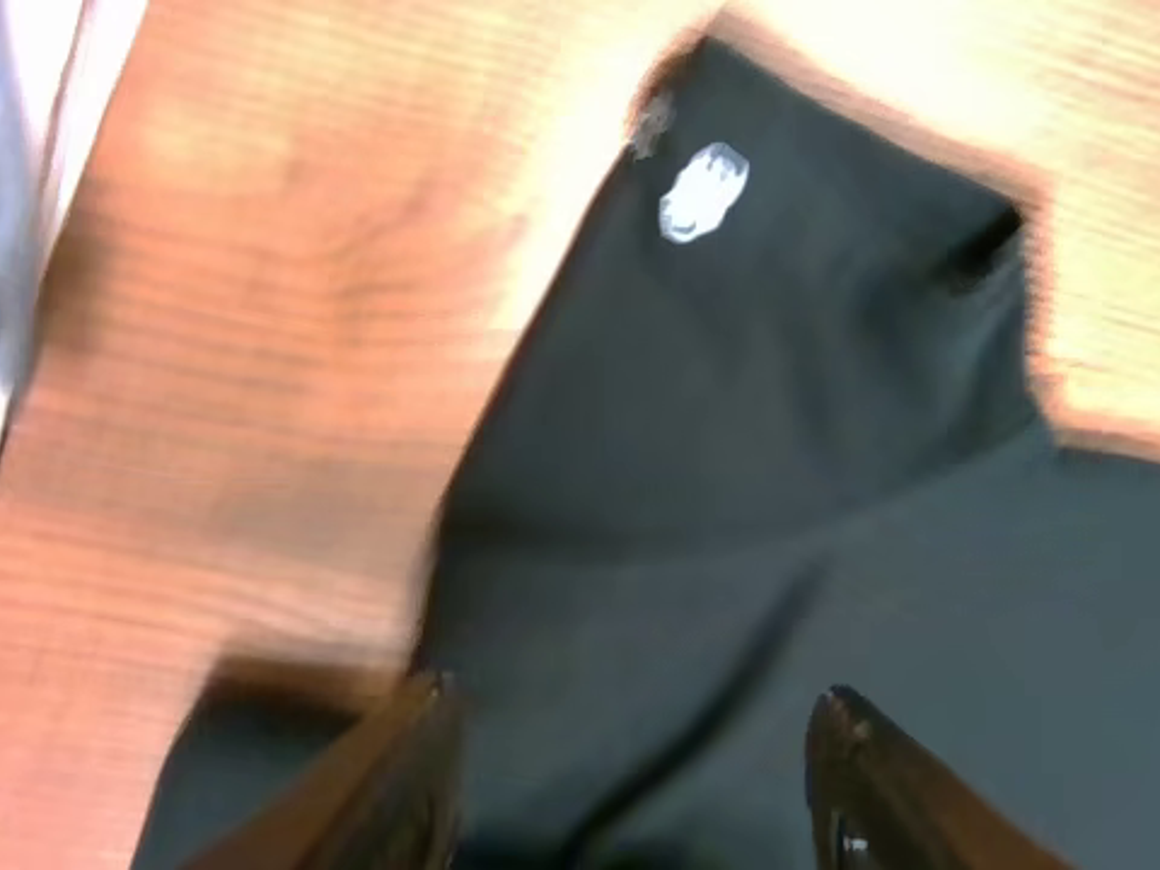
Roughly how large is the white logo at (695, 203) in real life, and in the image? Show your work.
Physical size ≈ 3.3 cm
Edges: (670, 241), (732, 151)
Size in pixels = √((732 - 670)² + (241 - 151)²) = 109 px
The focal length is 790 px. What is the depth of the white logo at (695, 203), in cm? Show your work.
Distance = focal length · physical size / size in pixels = 790 · 3.3 / 109 = 23.9 cm
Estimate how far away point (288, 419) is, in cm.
23.1
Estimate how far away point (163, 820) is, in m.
0.242
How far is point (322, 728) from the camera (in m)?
0.247
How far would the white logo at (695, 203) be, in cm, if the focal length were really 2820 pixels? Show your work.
Distance = focal length · physical size / size in pixels = 2820 · 3.3 / 109 = 85.4 cm
